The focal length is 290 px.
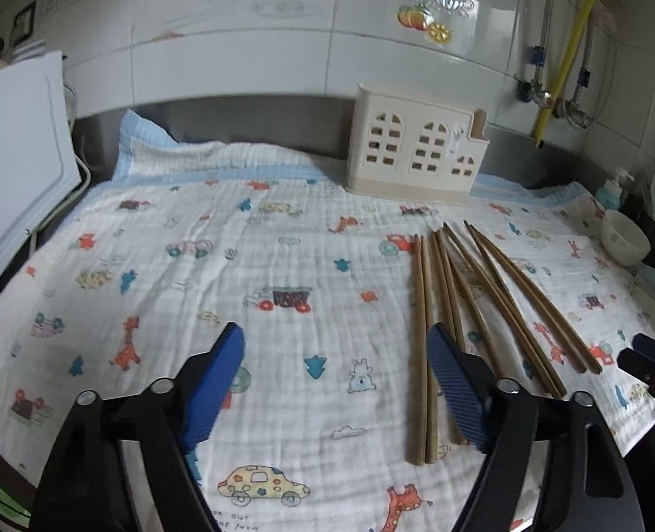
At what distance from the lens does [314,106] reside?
1.306 ft

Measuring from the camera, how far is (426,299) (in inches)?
9.75

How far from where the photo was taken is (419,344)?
21.3 centimetres

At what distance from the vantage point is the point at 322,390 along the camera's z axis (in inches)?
7.19

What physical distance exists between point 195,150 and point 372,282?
33.4 cm

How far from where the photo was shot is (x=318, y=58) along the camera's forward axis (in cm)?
36.4

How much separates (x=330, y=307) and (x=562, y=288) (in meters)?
0.294

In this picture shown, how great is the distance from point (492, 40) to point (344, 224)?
17.43 inches

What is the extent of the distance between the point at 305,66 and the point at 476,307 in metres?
0.406

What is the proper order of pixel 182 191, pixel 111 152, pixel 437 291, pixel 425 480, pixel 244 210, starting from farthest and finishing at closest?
pixel 111 152 → pixel 182 191 → pixel 244 210 → pixel 437 291 → pixel 425 480

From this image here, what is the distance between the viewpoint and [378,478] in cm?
13.8

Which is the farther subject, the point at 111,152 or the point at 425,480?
the point at 111,152

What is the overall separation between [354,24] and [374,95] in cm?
17.0

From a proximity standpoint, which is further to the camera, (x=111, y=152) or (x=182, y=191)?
(x=111, y=152)

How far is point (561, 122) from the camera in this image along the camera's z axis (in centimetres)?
43.5

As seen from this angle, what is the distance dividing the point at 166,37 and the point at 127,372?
0.463m

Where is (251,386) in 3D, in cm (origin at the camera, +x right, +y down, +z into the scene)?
(-5.1, 8.1, 17.9)

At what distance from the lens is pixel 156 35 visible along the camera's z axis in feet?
0.942

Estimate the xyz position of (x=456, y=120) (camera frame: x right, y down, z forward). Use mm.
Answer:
(163, -182, 308)

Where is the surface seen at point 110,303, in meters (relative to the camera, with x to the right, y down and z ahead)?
(-0.195, 0.036, 0.207)

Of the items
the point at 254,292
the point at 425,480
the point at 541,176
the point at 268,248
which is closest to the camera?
the point at 425,480

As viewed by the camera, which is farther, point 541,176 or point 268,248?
point 541,176

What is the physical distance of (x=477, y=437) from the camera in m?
0.064
